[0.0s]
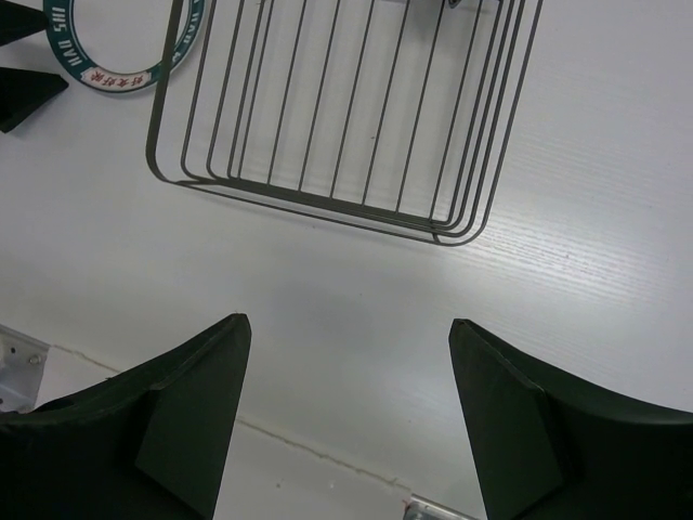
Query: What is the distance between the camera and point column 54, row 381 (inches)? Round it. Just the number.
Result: 18
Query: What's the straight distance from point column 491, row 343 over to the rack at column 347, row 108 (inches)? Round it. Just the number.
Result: 13
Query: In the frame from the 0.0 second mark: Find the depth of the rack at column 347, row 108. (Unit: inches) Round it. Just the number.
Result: 16
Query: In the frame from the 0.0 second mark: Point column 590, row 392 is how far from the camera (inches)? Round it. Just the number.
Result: 3
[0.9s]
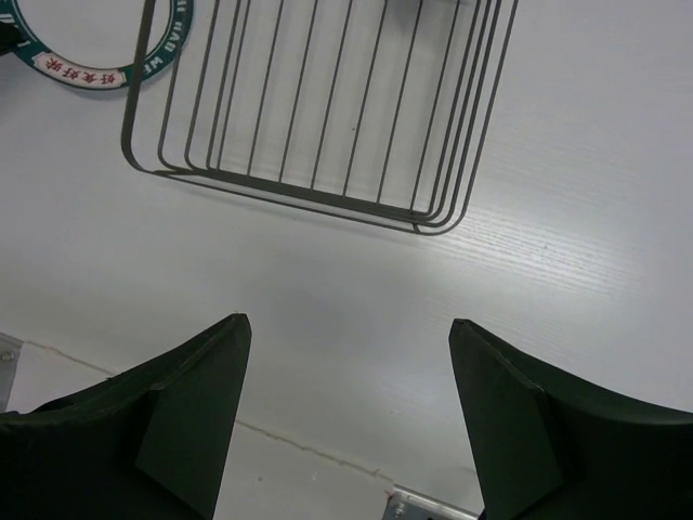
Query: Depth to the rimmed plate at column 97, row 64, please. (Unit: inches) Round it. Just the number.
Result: 16
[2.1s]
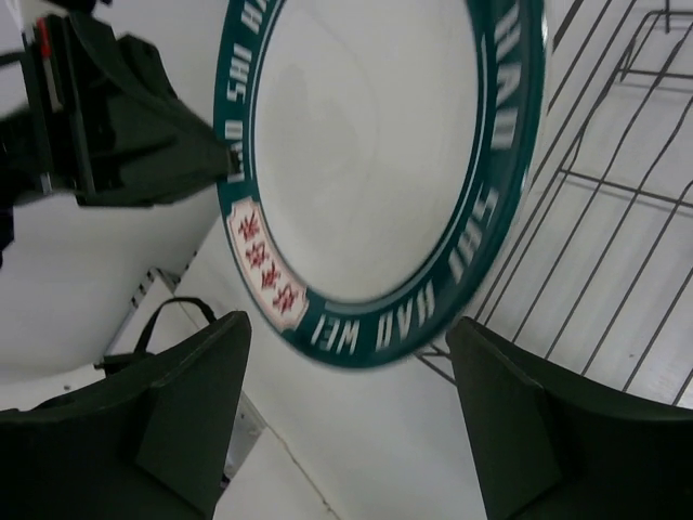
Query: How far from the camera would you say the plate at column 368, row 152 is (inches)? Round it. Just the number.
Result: 6
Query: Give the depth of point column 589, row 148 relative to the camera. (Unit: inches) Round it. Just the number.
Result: 16
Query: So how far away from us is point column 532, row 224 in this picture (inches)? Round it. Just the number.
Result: 17
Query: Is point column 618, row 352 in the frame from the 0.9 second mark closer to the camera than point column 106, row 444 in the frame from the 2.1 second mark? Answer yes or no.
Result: no
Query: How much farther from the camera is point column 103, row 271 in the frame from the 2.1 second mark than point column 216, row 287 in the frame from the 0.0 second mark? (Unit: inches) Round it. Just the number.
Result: 14
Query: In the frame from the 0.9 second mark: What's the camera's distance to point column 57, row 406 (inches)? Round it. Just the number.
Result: 3
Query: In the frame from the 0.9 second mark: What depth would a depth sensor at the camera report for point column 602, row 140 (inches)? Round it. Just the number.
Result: 14
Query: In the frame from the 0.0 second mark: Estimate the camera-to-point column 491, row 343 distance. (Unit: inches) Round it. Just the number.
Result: 4
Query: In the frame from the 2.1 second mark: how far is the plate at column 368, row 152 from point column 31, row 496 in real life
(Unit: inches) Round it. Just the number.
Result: 5
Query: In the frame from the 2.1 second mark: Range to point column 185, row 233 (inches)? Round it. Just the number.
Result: 33
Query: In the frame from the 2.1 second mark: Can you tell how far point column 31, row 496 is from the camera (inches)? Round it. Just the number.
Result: 2
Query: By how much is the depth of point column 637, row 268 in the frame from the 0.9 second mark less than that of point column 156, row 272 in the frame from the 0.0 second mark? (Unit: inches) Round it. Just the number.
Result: 3
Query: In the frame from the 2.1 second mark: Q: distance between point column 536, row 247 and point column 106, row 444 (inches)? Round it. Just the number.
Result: 16
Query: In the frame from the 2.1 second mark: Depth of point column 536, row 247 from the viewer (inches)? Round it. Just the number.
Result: 16
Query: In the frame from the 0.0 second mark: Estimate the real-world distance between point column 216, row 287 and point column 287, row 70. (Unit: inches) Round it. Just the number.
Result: 9
